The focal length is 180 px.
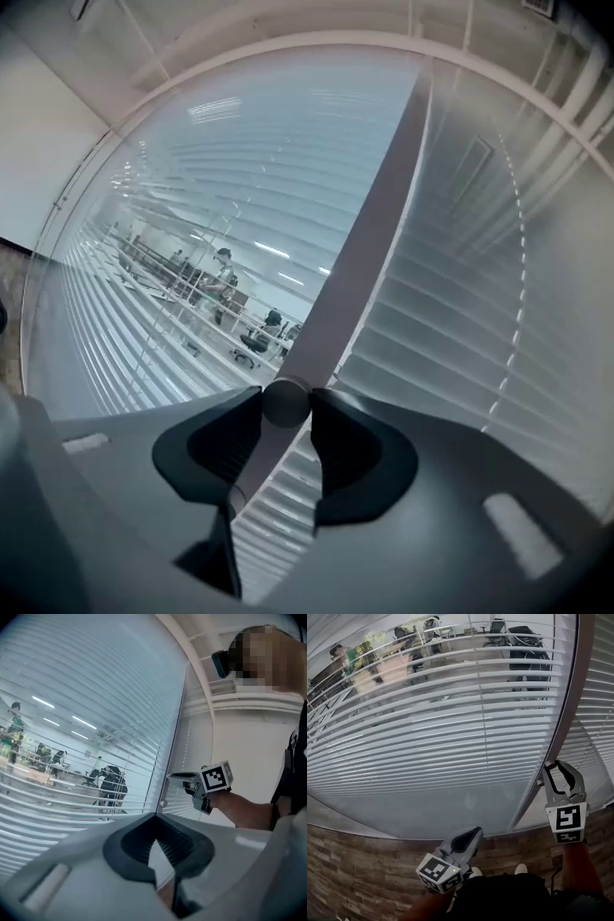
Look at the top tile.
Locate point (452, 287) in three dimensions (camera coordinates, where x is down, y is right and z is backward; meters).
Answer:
(-0.017, 0.128, -0.139)

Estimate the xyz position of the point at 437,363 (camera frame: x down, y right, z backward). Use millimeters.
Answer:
(46, 106, -129)

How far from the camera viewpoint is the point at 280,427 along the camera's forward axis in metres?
0.097

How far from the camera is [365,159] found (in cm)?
18.1

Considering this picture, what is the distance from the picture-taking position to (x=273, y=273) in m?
0.179

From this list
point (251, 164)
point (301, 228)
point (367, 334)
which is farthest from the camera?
point (251, 164)

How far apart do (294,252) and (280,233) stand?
0.029m

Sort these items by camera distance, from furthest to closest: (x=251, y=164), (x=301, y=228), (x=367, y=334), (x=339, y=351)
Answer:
(x=251, y=164)
(x=301, y=228)
(x=367, y=334)
(x=339, y=351)

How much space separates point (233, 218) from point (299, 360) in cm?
19.0

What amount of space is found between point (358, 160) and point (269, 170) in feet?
0.376

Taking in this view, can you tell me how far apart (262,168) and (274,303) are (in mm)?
191

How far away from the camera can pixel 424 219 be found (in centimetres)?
14.9

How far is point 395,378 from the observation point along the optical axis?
131 millimetres

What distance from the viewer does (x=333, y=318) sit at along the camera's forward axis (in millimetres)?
112

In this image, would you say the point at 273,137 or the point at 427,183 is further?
the point at 273,137

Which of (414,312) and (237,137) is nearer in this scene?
(414,312)

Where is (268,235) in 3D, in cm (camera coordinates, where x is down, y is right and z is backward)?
(-7.7, -4.1, -18.5)

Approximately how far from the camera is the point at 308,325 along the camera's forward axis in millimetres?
109

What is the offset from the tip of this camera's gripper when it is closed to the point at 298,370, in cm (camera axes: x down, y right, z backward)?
(-1.1, 1.1, -0.1)

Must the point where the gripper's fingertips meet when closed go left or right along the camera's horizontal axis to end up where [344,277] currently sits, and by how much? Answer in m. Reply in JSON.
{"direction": "right", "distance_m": 0.041}

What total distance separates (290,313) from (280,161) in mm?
205

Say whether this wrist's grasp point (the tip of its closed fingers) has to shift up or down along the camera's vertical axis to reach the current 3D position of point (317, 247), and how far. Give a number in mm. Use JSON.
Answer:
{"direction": "up", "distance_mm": 109}

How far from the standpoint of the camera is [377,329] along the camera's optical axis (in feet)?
0.450

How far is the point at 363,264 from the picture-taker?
11.7cm

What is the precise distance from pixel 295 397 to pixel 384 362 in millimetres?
75

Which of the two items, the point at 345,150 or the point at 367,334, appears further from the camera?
the point at 345,150

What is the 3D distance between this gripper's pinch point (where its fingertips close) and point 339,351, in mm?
43
